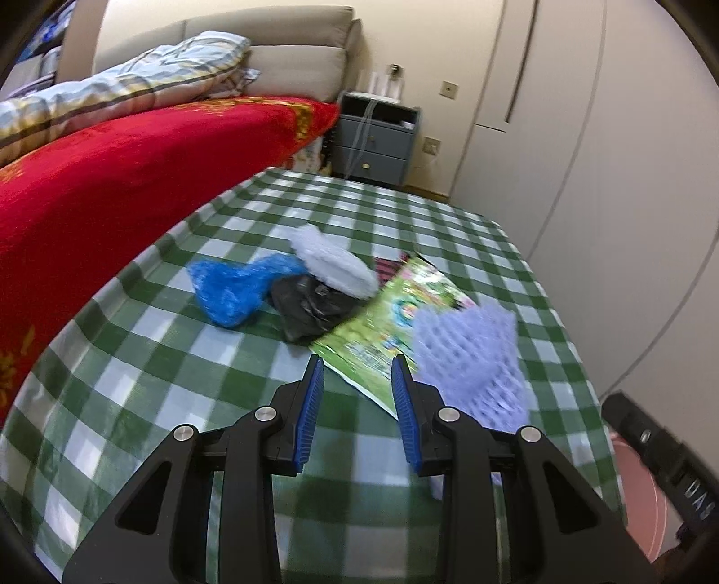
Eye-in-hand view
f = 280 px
farther one between the green snack packet located at (387, 310) and the surface at (278, 248): The surface at (278, 248)
distance from camera to the surface at (291, 369): 175 millimetres
the surface at (128, 261) camera range: 186 millimetres
